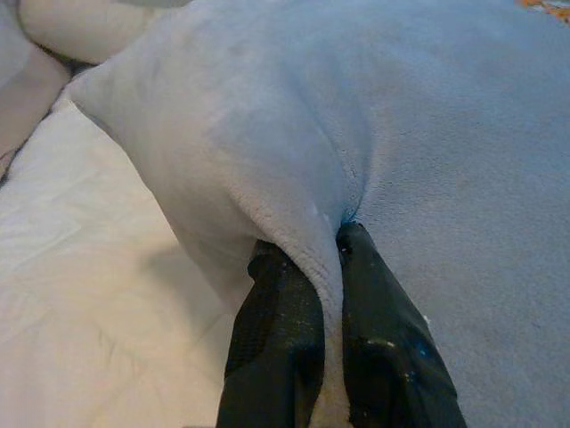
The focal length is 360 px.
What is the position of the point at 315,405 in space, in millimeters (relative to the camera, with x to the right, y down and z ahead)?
(5, 34, 66)

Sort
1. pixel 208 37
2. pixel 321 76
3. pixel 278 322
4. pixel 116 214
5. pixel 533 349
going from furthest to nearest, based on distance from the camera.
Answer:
pixel 116 214, pixel 208 37, pixel 321 76, pixel 533 349, pixel 278 322

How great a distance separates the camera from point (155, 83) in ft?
0.51

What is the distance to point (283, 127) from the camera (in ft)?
0.29

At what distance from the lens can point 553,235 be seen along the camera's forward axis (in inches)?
3.95

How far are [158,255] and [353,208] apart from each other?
1.179 feet

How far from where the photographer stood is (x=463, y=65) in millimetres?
129

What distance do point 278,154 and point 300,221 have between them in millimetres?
17

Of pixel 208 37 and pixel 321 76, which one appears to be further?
pixel 208 37

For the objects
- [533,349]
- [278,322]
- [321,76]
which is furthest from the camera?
[321,76]

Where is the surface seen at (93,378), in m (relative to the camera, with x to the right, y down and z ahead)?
(-0.161, 0.134, 0.309)

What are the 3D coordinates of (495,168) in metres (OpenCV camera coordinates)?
(0.064, -0.015, 0.112)

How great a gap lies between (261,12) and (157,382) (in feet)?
0.94

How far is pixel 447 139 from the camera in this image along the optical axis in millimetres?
114

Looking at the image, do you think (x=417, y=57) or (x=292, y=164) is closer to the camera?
(x=292, y=164)

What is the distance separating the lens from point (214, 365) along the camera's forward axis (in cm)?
31.3

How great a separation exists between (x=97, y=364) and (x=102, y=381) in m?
0.02

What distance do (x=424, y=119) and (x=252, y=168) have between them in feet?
0.22

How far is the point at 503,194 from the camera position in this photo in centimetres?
10.8

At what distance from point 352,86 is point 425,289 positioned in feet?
0.22

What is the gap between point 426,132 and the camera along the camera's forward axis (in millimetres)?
114

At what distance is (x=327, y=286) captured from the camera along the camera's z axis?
0.07 metres

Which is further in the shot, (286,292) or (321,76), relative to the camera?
(321,76)
